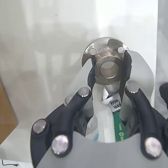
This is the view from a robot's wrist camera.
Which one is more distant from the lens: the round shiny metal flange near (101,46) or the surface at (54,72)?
the surface at (54,72)
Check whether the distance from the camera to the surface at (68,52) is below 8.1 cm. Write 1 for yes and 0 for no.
0
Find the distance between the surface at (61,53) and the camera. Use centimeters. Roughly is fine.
approx. 17 cm
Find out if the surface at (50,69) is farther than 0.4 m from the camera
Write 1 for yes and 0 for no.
0
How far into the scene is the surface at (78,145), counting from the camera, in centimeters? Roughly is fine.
approx. 7 cm
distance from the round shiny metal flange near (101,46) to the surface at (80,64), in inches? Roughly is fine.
approx. 2 in
